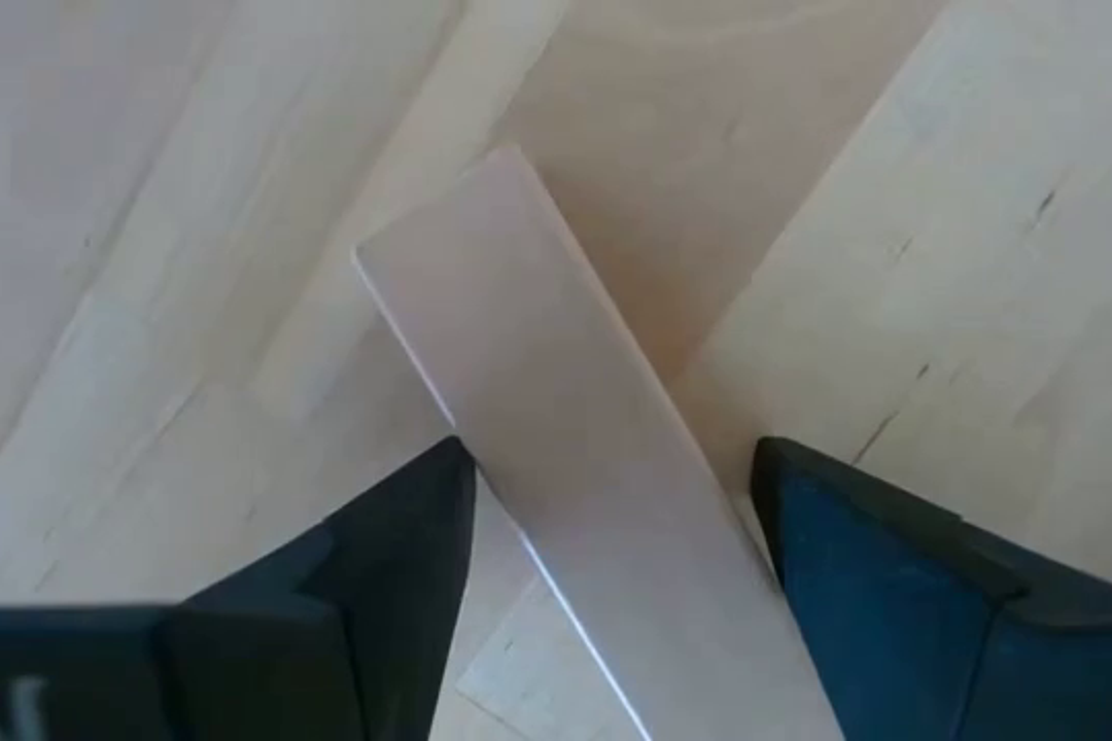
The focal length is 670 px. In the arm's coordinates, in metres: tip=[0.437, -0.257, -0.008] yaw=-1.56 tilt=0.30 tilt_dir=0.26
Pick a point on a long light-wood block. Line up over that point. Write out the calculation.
Long light-wood block: at (565, 495)
Going straight down, the gripper lands at: (618, 480)
Error right in the image ≈ -0.008 m
Error up in the image ≈ 0.001 m
Image right, in the arm's axes = (cos(yaw), sin(yaw)) = (cos(-1.56), sin(-1.56)) = (0.011, -1.000)
Image up, in the arm's axes = (-sin(yaw), cos(yaw)) = (1.000, 0.011)
Move = error right · image right + error up · image up = -0.008 · (0.011, -1.000) + 0.001 · (1.000, 0.011) = (0.001, 0.008) m
Goal = tip + move = (0.437, -0.257) + (0.001, 0.008) = (0.438, -0.249) m
Distance to move = √(0.001² + 0.008²) = 0.008 m
Already lined up (within 0.02 m)? 0.008 < 0.02, so yes
